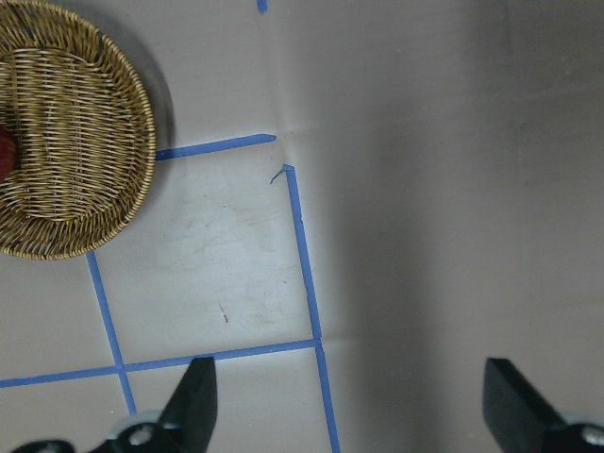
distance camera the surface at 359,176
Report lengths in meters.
0.462
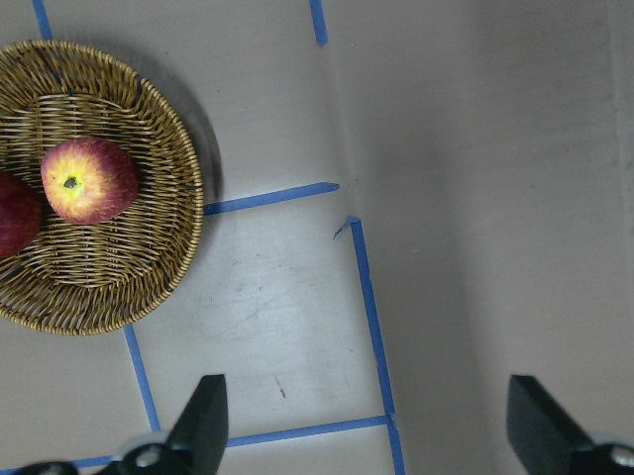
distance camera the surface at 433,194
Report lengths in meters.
0.412
